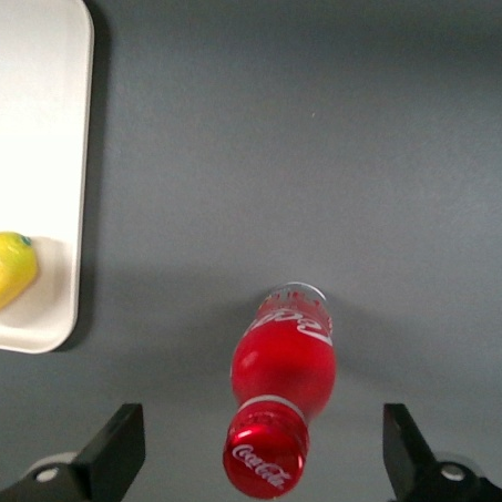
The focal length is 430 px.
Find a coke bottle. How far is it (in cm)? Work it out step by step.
Position in the image: (284, 355)
Edge pixels: (231, 386), (330, 395)
Size in the image = sqrt((330 - 231)**2 + (395 - 386)**2) = 99 px
Real size ~ 4.4 cm
Depth = focal length * real size / size in the image = 430 * 4.4 / 99 = 19.1 cm
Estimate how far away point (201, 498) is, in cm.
33.9
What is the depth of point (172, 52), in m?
0.29
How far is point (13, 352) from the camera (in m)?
0.33
